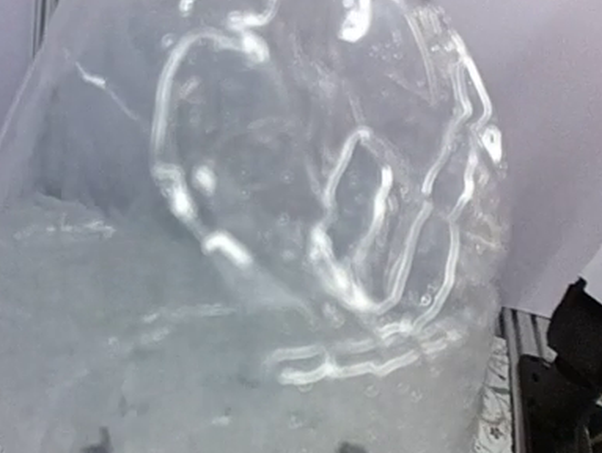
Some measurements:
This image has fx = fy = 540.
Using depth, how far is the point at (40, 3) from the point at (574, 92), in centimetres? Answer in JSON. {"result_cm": 75.0}
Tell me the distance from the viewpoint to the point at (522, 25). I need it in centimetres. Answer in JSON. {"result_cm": 57.2}
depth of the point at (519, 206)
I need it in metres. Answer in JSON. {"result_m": 0.653}
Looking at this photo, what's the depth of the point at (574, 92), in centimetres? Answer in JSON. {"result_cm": 58.5}
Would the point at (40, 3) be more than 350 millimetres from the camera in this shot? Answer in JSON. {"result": true}
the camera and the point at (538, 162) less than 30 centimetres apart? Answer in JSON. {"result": false}
